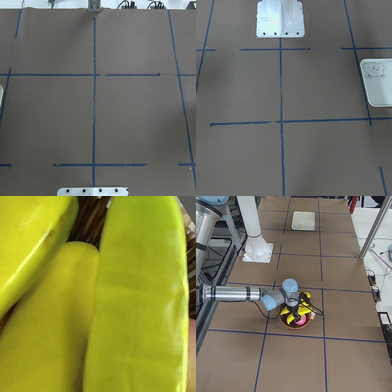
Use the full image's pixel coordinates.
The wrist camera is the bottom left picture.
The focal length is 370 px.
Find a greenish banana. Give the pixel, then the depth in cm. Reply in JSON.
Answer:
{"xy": [136, 355], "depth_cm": 11.6}

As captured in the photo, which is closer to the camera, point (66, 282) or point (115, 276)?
point (115, 276)

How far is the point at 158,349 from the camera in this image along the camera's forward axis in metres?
0.115

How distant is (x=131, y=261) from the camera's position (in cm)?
12.6

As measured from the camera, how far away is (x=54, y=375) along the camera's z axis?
0.439 ft

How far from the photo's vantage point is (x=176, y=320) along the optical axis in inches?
4.64

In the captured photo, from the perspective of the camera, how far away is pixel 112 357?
0.389ft

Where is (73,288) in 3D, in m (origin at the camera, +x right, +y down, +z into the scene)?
(-0.010, -0.002, 0.154)

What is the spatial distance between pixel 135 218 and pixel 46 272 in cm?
4.5

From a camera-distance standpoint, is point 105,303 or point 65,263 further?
point 65,263

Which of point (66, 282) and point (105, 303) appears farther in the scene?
point (66, 282)

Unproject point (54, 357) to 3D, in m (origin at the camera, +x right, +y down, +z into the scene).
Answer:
(-0.016, 0.024, 0.137)

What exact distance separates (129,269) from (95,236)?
0.281 ft

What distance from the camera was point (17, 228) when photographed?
127mm

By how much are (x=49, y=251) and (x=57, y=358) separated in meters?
0.039

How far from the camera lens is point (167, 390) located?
0.365ft

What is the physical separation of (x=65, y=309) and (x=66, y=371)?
0.025 metres

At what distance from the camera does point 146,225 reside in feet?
0.427
